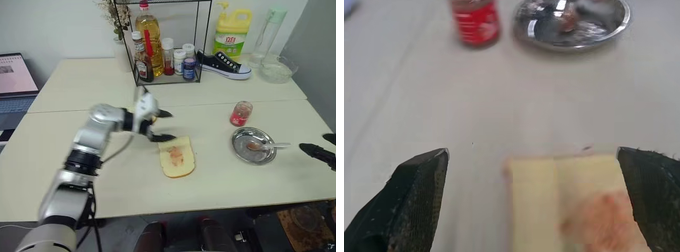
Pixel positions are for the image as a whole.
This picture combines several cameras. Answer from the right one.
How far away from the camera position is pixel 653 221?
2.96 inches

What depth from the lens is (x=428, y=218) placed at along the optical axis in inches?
2.99

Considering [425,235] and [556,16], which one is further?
[556,16]

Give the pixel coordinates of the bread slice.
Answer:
(589, 221)

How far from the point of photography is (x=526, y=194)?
18.7cm

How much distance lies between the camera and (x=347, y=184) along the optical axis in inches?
8.74

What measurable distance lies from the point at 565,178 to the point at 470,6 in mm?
225

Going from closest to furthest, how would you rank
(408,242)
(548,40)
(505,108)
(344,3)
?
1. (408,242)
2. (505,108)
3. (548,40)
4. (344,3)

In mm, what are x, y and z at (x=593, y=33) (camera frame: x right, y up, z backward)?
(101, 115, -310)

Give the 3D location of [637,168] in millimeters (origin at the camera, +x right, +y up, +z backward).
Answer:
(44, -15, -87)

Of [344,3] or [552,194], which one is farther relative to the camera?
[344,3]

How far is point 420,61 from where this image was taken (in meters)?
0.327

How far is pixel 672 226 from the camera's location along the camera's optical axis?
0.067 metres

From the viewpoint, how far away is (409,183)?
0.067 metres

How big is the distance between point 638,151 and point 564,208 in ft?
0.335

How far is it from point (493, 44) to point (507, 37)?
0.023 m

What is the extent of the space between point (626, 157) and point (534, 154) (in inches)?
4.83

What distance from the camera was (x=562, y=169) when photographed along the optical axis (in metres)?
0.199
